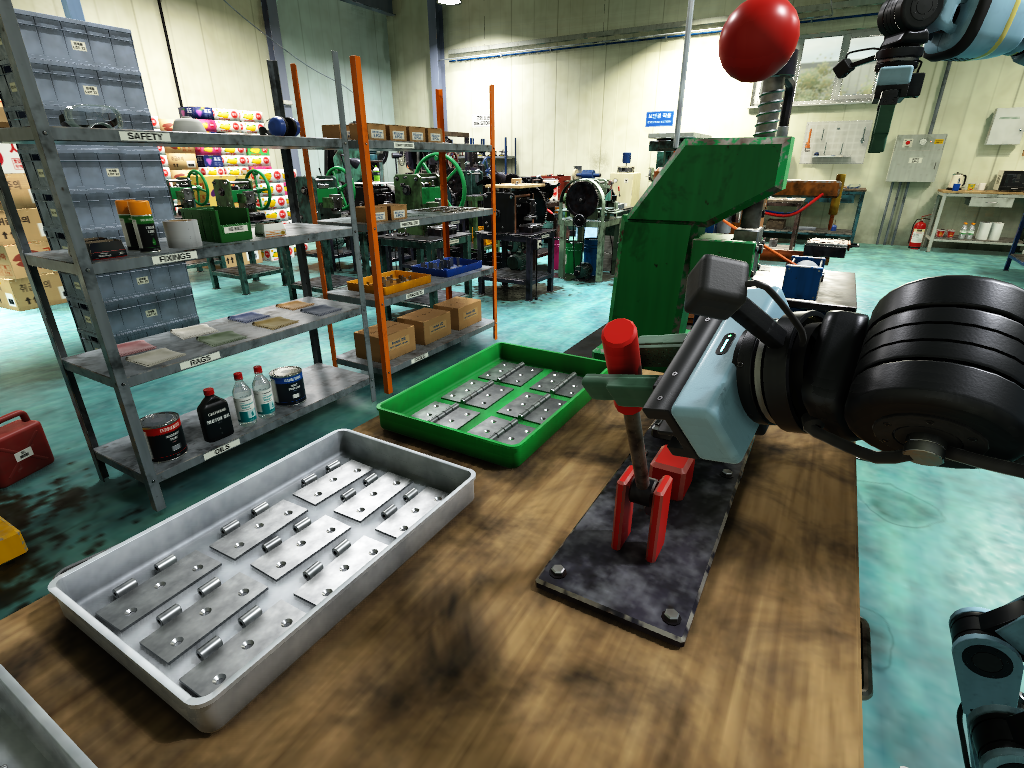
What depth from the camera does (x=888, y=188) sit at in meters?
8.27

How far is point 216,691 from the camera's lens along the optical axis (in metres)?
0.39

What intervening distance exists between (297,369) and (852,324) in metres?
2.65

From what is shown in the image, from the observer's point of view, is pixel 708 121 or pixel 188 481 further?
pixel 708 121

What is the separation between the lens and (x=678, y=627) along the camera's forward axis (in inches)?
18.88

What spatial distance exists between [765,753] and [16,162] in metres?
6.56

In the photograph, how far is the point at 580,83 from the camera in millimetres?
10061

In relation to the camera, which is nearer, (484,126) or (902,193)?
(902,193)

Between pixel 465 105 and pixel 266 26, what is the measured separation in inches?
154.46

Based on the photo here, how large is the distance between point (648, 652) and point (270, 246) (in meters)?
2.27

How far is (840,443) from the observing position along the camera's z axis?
10.65 inches

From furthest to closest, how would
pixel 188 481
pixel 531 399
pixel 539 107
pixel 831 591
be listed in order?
1. pixel 539 107
2. pixel 188 481
3. pixel 531 399
4. pixel 831 591

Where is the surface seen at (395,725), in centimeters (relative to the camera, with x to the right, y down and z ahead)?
(-9.0, 26.4, 40.9)

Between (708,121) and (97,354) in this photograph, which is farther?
(708,121)

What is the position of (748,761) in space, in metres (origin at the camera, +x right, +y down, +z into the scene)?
(0.171, 0.274, 0.384)

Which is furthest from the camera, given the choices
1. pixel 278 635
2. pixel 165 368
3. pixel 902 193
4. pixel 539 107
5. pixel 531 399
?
pixel 539 107

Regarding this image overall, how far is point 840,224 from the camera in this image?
28.676 ft

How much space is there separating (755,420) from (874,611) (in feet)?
5.66

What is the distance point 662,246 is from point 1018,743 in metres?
1.10

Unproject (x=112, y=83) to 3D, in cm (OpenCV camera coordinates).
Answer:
(-236.9, -178.2, 314.1)

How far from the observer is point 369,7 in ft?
35.88

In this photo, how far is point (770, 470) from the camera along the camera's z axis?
2.443 ft

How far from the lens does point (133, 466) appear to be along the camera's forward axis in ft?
6.82
